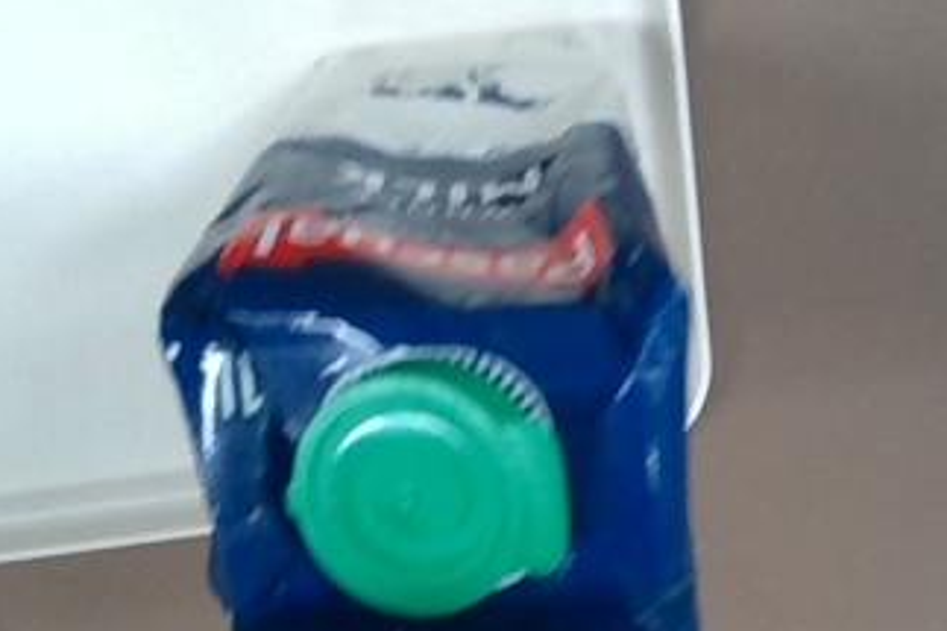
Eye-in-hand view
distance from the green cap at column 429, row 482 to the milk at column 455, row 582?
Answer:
0.013 m.
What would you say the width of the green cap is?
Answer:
0.033 m.
